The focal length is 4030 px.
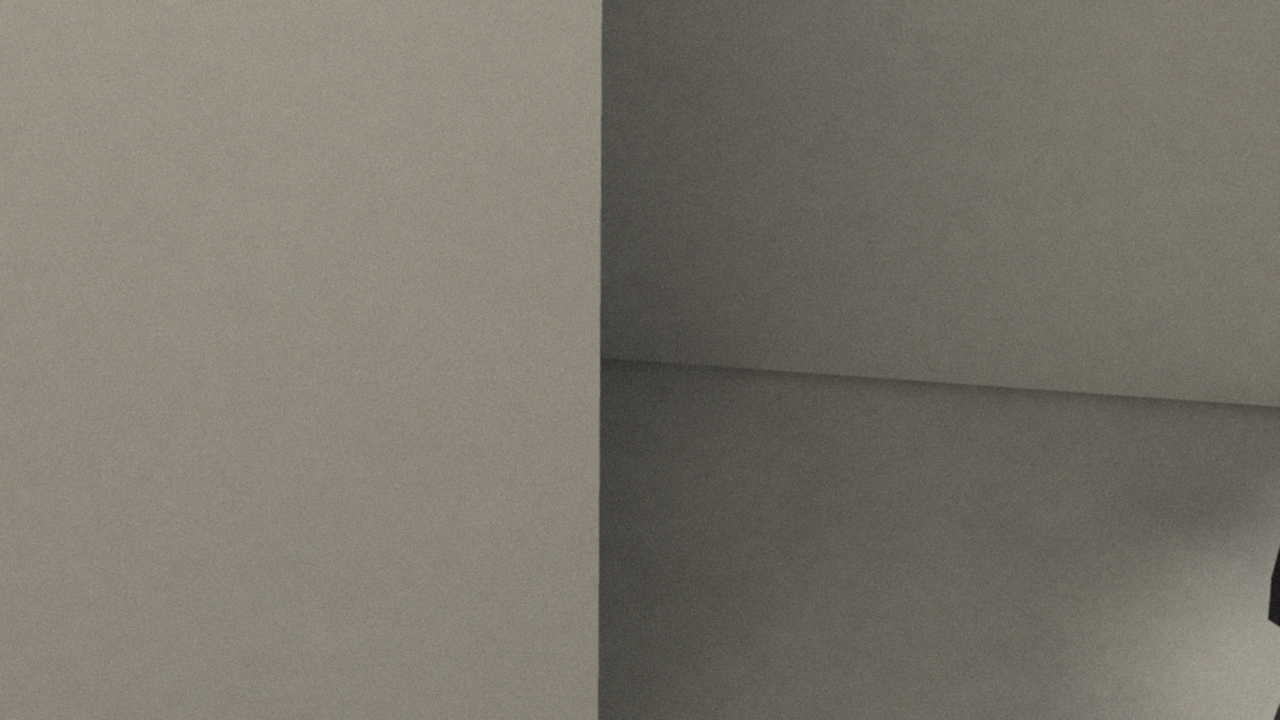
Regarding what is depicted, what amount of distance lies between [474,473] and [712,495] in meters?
0.406

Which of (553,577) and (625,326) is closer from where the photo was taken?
(553,577)

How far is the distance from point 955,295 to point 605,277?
14.4 centimetres

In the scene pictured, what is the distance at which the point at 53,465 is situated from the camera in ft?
4.048

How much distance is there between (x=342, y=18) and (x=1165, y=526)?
2.051 feet

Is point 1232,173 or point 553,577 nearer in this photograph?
point 553,577

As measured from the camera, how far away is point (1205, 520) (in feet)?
5.369

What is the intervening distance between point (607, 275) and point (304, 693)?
37.8cm

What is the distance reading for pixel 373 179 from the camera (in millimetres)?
1152

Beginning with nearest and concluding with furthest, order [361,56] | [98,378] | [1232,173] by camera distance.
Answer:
[361,56] → [98,378] → [1232,173]

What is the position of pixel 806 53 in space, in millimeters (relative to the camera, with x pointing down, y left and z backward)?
(-119, -64, -1557)

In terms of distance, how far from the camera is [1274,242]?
1.608 metres

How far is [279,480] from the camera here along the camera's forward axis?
48.95 inches

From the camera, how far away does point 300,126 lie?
113.6cm

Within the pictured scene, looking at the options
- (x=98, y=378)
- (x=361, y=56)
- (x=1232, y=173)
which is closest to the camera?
(x=361, y=56)

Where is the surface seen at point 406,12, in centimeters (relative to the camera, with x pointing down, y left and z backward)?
(-9.5, 6.4, -110.6)

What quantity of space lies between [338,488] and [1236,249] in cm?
50.1

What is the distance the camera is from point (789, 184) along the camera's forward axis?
1609mm

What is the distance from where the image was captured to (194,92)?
1124 mm

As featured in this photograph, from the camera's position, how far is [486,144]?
3.753ft

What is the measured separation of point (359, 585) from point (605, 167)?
36.9cm

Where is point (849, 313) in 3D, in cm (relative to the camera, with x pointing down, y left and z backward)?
(-1.9, -8.6, -165.9)
